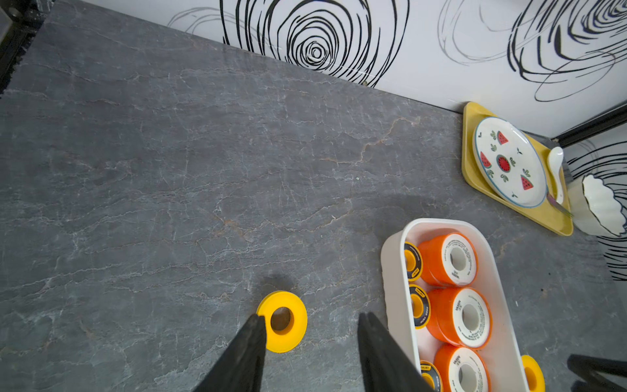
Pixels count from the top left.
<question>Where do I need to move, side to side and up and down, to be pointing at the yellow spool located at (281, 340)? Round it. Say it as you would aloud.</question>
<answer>left one inch and down six inches</answer>
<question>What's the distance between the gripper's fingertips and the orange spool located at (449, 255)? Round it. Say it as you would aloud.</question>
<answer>twelve inches</answer>
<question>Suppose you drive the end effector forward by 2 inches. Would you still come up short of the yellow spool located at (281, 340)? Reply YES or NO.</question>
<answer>YES</answer>
